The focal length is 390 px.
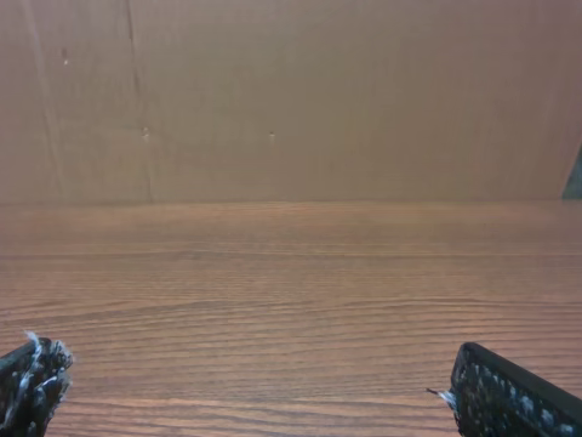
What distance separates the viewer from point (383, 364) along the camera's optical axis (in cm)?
33.6

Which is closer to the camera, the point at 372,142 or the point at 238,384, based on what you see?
the point at 238,384

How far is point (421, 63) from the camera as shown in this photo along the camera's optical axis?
564mm

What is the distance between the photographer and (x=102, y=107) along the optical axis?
0.562 meters

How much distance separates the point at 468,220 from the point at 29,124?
0.669 m

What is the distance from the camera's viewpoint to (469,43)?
0.556m

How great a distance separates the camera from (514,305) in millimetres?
413

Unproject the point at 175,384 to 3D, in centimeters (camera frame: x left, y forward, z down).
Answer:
(9.3, 30.9, 13.3)

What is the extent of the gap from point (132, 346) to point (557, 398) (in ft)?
1.121

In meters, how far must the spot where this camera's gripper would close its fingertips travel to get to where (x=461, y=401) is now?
0.048

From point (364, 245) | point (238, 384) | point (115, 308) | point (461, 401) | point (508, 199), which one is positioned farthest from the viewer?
point (508, 199)

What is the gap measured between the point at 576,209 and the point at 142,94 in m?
0.679

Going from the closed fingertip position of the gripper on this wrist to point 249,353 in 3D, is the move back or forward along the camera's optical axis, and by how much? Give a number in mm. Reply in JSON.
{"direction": "forward", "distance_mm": 247}

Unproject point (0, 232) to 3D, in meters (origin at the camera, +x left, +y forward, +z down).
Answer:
(0.413, 0.527, 0.020)

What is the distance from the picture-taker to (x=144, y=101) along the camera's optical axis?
0.563 meters

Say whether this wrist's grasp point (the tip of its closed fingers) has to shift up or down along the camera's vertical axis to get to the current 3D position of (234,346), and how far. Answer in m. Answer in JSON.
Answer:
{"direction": "down", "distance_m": 0.080}

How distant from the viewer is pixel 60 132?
22.56 inches

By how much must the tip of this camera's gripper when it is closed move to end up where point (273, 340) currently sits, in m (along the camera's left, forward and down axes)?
(0.010, 0.263, 0.076)

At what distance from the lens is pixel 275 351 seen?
0.345 m

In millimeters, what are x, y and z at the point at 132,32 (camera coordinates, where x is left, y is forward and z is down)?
(218, 523, -256)

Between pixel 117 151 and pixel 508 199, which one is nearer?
pixel 117 151

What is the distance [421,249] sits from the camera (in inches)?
20.07

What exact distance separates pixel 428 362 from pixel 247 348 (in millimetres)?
154

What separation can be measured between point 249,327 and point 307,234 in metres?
0.197

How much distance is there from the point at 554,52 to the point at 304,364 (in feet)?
1.815

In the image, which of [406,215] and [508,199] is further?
[508,199]

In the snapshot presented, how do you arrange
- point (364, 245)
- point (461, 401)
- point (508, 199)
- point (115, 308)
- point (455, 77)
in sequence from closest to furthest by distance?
point (461, 401) → point (115, 308) → point (364, 245) → point (455, 77) → point (508, 199)
